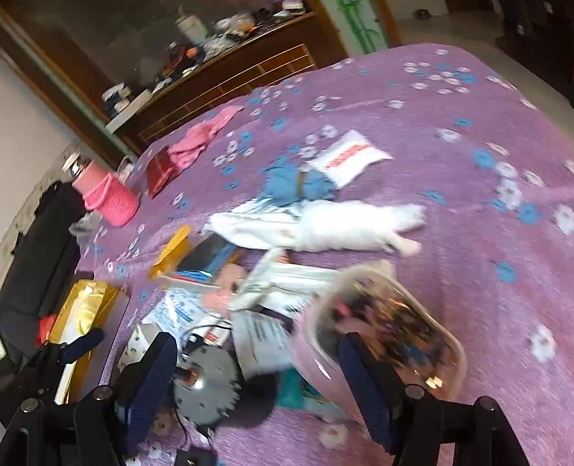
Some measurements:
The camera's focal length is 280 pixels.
d_depth(pixel (31, 256), pixel (318, 285)) ... 73.2 cm.
d_depth(pixel (186, 155), pixel (277, 228)) ... 26.9 cm.
d_depth(pixel (246, 236), pixel (436, 329)) ... 11.7 cm.
pixel (346, 464) observed depth ... 12.6 cm.
straight-line distance pixel (246, 236) to pixel (436, 329) ... 17.6 cm.
pixel (318, 285) to pixel (186, 155) dist ... 43.8 cm.
